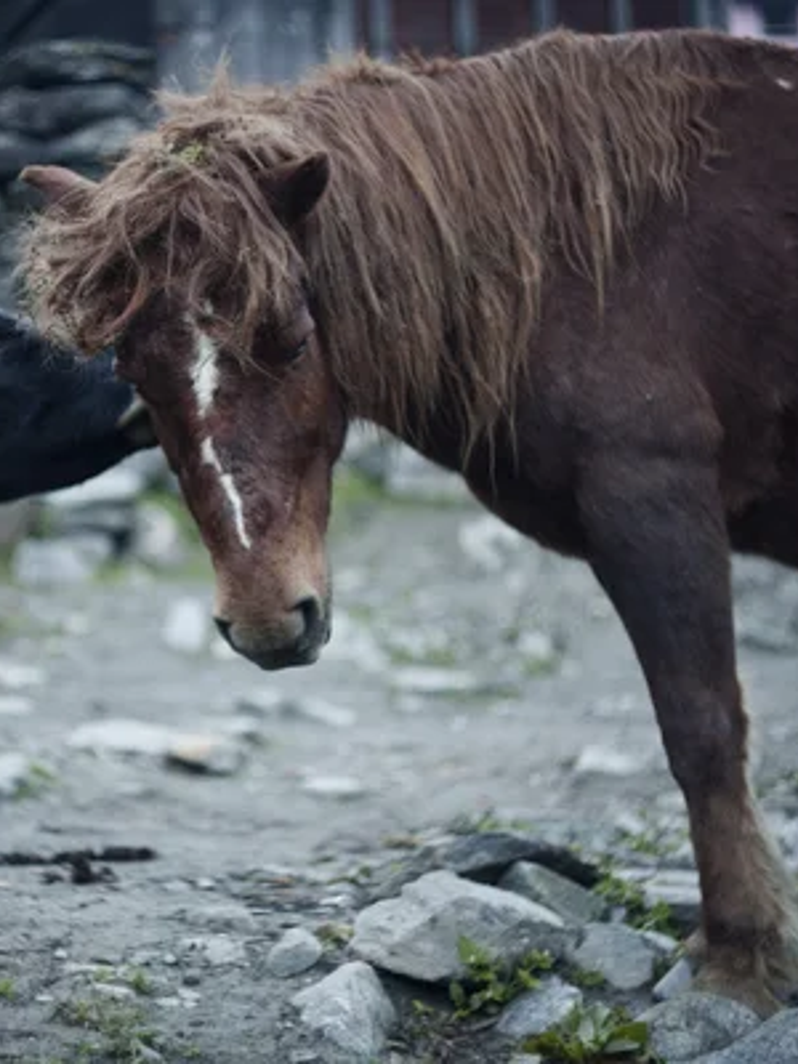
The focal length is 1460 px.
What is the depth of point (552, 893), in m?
4.215
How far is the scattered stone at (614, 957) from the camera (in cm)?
381.6
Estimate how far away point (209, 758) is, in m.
6.547
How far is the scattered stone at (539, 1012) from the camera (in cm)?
355.5
